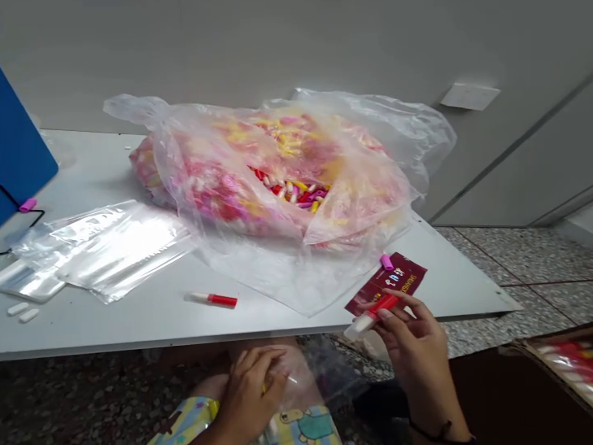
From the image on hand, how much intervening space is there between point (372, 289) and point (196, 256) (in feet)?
1.10

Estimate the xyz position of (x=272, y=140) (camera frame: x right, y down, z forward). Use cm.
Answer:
(-6.8, -29.4, 69.3)

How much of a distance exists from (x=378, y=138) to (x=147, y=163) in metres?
0.62

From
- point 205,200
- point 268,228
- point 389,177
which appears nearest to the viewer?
point 205,200

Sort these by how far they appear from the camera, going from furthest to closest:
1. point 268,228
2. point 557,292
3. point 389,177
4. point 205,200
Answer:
point 557,292, point 389,177, point 268,228, point 205,200

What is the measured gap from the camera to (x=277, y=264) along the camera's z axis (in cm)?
48.4

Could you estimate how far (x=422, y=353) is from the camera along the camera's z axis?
276 millimetres

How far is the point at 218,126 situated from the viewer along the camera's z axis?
0.64 m

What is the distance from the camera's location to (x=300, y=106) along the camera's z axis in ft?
2.70

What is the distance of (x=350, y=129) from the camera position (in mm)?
730

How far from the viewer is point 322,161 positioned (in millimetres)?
624

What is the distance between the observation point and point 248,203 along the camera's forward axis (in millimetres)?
489

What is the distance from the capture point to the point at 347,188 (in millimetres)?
603

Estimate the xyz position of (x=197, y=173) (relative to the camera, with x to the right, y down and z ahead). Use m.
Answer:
(-0.197, -0.131, 0.485)

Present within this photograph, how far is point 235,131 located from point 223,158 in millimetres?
174

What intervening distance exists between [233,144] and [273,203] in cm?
24.6

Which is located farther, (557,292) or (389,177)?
(557,292)

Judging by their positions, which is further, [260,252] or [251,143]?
[251,143]

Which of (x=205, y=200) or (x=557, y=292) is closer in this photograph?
(x=205, y=200)

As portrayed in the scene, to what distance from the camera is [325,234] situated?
506 millimetres

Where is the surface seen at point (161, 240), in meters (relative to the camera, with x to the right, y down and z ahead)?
(-0.259, 0.047, 0.459)

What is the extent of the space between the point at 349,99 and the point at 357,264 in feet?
2.12

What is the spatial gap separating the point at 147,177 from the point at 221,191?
0.21 m
